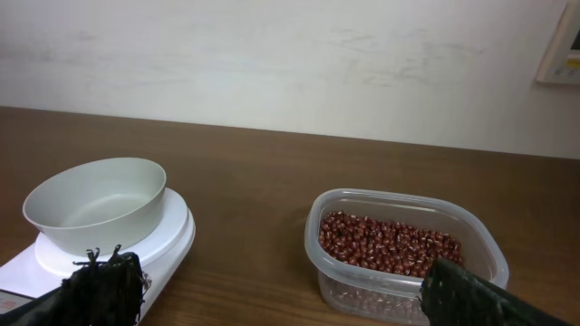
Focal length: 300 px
To reach the scale at (x=33, y=273), how far do I go left or right, up or down, forward or back? Give it in inches. Format: JSON Use signs: + is right and down and forward. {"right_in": -9.3, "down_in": 5.2, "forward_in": 5.1}
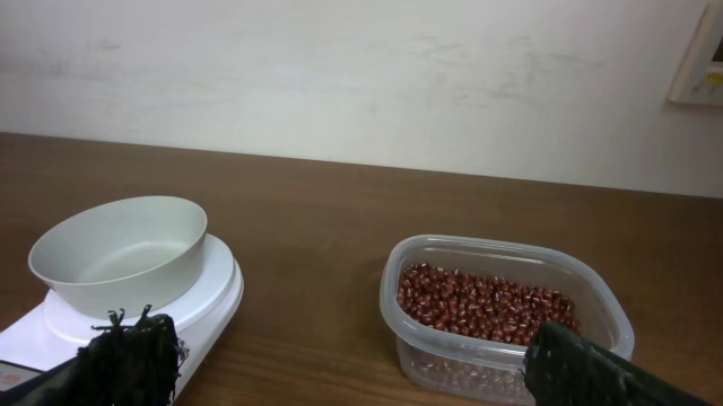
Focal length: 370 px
To reach the scale at (x=41, y=340), how far do I go left or right, up or down, forward or back? Give it in inches. Format: JSON Count right and down and forward as positive. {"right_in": -9.3, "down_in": 5.2, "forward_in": 5.1}
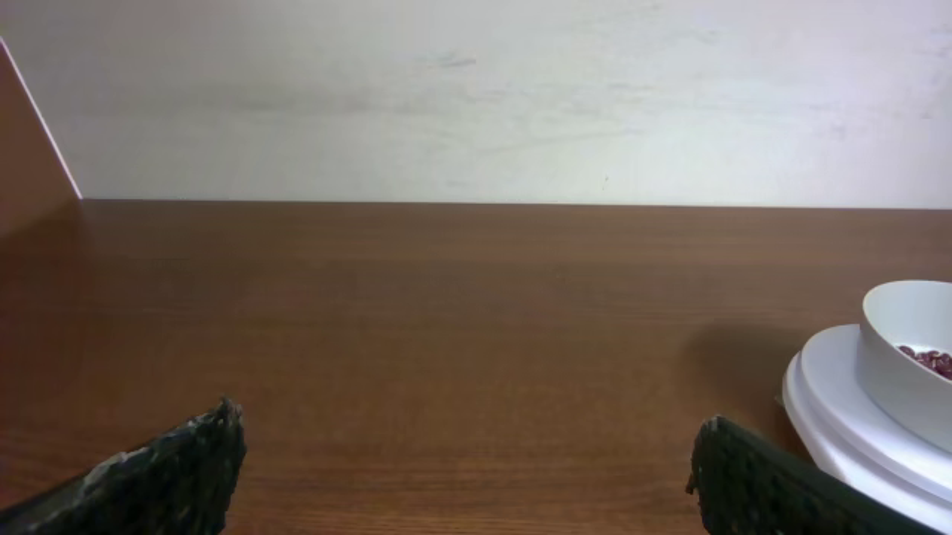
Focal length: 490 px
To reach the scale at (x=864, y=448), how far do I go left or right, up or down, forward or back? Give it in inches. Format: JSON Positive means right and down and forward. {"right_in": 8.2, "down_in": 5.0, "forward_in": 4.6}
